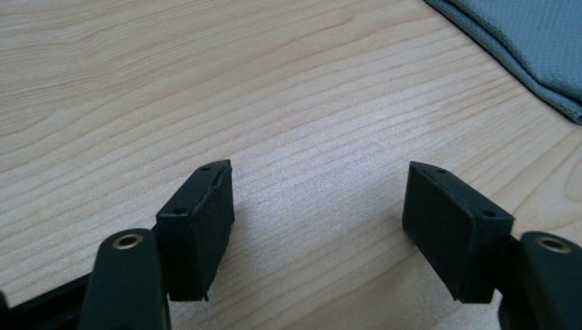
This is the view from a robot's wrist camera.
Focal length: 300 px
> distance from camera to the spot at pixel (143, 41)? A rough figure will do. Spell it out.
One hundred fifty-six millimetres
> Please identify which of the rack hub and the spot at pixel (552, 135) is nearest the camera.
Rack hub not visible
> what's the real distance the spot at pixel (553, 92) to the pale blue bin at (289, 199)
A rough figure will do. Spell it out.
Can't see any pale blue bin
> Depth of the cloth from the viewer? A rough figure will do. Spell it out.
One hundred forty-eight millimetres
